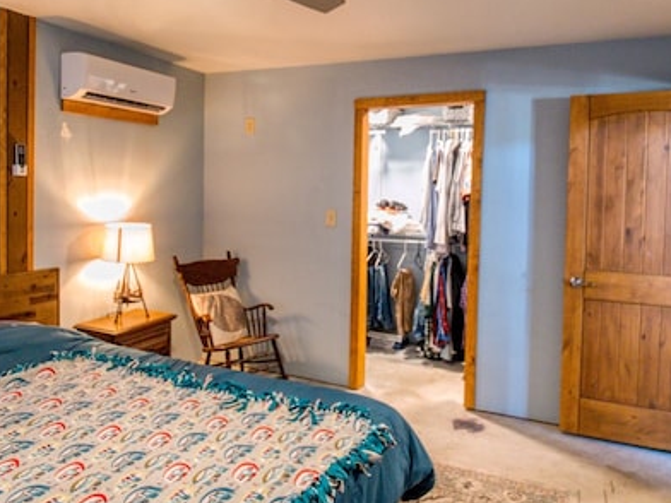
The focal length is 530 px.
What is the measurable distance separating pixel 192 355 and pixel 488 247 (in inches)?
94.3

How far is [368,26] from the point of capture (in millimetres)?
2885

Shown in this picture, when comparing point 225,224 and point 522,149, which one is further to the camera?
point 225,224

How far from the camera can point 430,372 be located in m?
4.42

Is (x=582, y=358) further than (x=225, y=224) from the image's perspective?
No

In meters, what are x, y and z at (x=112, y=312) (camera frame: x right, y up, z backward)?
(-1.47, -0.39, -3.50)

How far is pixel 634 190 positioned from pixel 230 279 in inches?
110

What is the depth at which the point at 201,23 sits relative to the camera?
9.52 ft

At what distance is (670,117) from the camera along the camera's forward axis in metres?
2.91

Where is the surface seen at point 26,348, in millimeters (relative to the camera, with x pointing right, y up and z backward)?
(-1368, -421, -2362)

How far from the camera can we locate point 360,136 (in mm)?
3732

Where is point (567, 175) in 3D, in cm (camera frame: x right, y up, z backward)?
(139, 47, -320)

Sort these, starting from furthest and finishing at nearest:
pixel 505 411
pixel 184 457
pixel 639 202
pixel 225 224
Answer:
pixel 225 224, pixel 505 411, pixel 639 202, pixel 184 457

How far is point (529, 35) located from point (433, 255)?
2.18 meters

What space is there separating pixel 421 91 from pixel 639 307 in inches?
72.9

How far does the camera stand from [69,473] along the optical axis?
4.99 feet

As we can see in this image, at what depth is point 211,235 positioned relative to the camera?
4.34 meters

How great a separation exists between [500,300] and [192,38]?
258 cm

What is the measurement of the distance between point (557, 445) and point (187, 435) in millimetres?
2289

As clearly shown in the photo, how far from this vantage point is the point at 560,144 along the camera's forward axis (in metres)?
3.25

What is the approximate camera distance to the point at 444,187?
182 inches

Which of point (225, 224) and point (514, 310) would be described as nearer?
point (514, 310)

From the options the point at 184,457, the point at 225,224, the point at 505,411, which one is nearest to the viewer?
the point at 184,457
